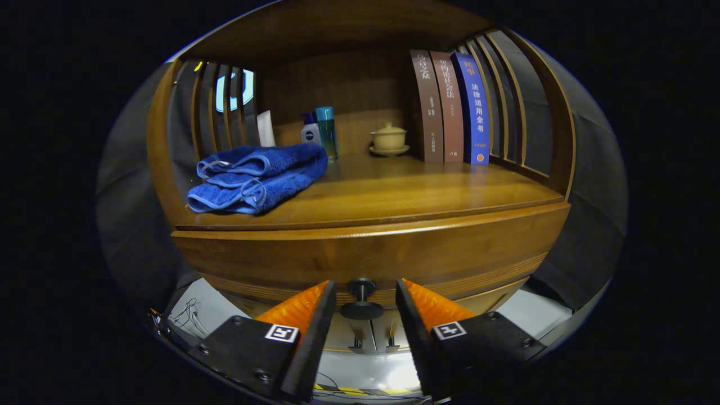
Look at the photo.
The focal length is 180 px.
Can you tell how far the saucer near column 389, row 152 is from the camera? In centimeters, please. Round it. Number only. 36
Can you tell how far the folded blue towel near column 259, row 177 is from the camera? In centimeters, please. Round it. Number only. 19
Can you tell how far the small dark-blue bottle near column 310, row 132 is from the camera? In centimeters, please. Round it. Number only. 38
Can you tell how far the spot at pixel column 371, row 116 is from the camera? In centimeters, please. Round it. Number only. 40
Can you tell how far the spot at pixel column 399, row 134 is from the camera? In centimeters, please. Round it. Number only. 34
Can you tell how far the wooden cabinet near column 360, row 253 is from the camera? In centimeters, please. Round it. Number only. 14
